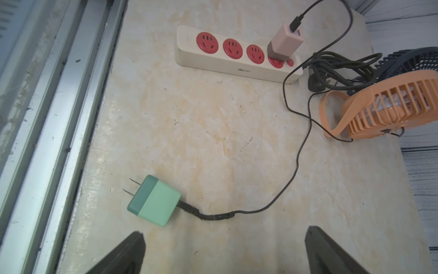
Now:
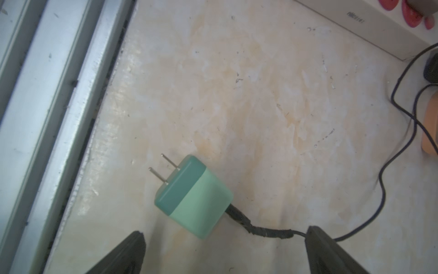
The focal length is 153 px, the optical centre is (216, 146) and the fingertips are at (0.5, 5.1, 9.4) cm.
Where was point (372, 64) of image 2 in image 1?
[268, 91]
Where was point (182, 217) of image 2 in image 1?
[146, 213]
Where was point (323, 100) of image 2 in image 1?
[239, 121]
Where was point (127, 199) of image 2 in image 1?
[110, 215]
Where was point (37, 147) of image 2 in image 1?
[47, 193]
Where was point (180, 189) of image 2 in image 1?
[142, 196]
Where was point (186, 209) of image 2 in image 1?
[148, 208]
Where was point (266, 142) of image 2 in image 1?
[204, 157]
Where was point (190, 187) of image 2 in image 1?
[149, 193]
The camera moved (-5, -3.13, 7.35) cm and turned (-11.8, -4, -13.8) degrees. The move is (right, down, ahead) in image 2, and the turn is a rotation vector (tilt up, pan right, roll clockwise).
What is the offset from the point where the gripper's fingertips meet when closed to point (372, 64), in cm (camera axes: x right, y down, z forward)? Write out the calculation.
Match in image 1: (268, 91)
Lens distortion: small
With the camera's turn undone = (268, 91) rotated by (11.8, 4, 13.8) degrees = (303, 68)
Parallax in x = 303 - 372 = -69 px
Pixels from centre = 303 - 216 = 87 px
Depth = (focal length * move right - pixels from centre * move ahead) / parallax = (153 * (-5) - 87 * 7.35) / (-69) = (-765 - 639.45) / (-69) = -1404.45 / (-69) = 20.4 cm
Right of the camera ~ 20.8 cm
Down from the camera ~ -10.3 cm
From the fingertips = (right, down, depth) - fingertips = (20.8, -10.3, 20.4) - (0.5, 5.1, 9.4) = (20.3, -15.4, 11.0) cm
Is that point where the fingertips would close? no
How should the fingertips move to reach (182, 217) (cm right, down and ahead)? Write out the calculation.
Match in image 1: (146, 213)
Lens distortion: small
With the camera's turn undone = (146, 213) rotated by (11.8, 4, 13.8) degrees = (153, 162)
Parallax in y = 162 - 217 = -55 px
Pixels from centre = 162 - 146 = 16 px
Depth = (focal length * move down - pixels from centre * move ahead) / parallax = (153 * (-3.13) - 16 * 7.35) / (-55) = (-478.89 - 117.6) / (-55) = -596.49 / (-55) = 10.8 cm
Right of the camera ~ -2.5 cm
Down from the camera ~ 4.7 cm
From the fingertips = (right, down, depth) - fingertips = (-2.5, 4.7, 10.8) - (0.5, 5.1, 9.4) = (-3.0, -0.4, 1.4) cm
Is that point where the fingertips would close? maybe
